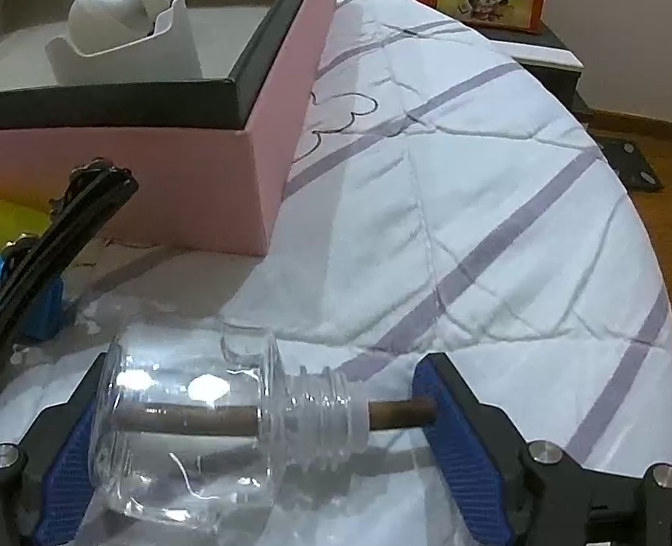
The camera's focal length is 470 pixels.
<question>Let me know the depth of the surface at (584, 328). (in centimetres)</question>
<answer>Around 12.4 cm.</answer>
<question>Tell me how far into the scene the surface at (625, 94) sits, measured from the camera. (in centimetres)</question>
<answer>Around 132.1 cm.</answer>
<question>Is the surface at (82, 357) more distant from the camera than 30 cm?</question>
<answer>No.</answer>
<question>From the camera's viewpoint, is the surface at (89, 408) closer in than the surface at (331, 77)?</question>
<answer>Yes.</answer>
<question>how far between the surface at (548, 102) and the surface at (82, 357)
(in centimetres)</question>
<answer>Around 22.3 cm.</answer>
